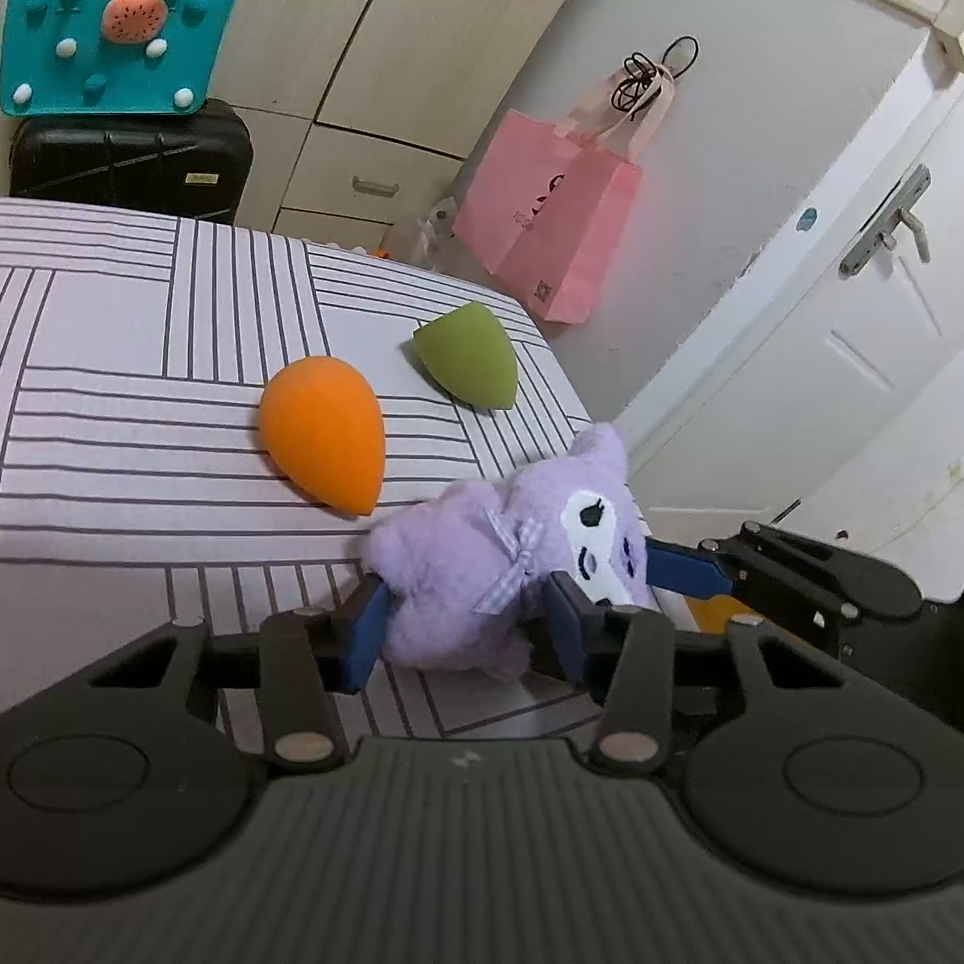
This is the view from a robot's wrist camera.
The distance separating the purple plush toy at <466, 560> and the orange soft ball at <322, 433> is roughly 57 millimeters.
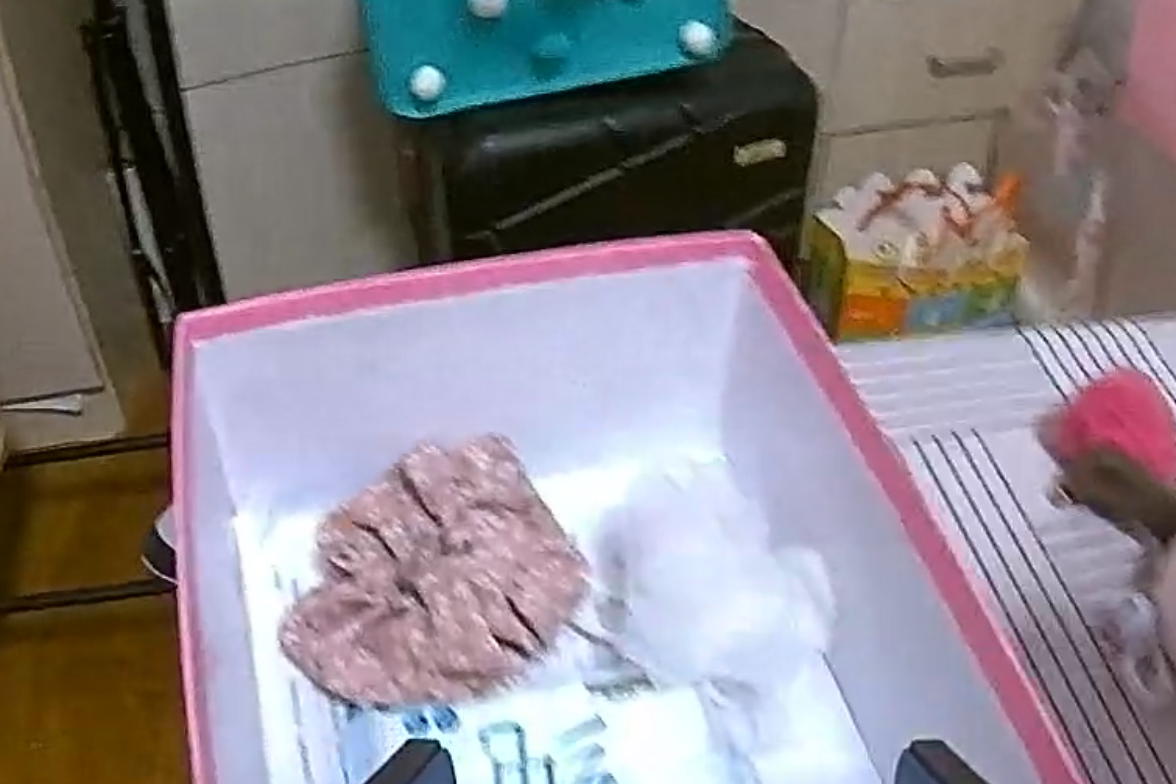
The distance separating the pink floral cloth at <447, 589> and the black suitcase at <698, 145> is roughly 658 millimeters.
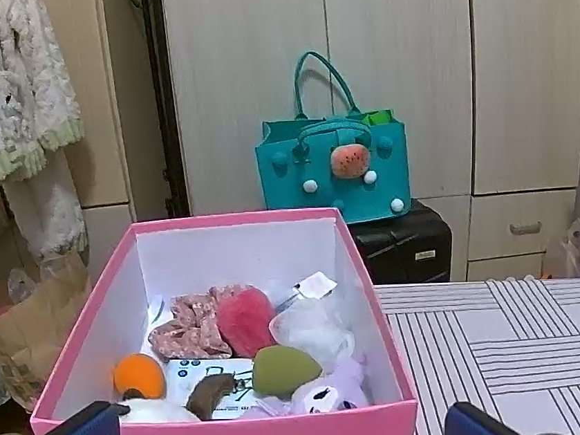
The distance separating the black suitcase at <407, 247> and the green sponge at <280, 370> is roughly 705 millimeters.
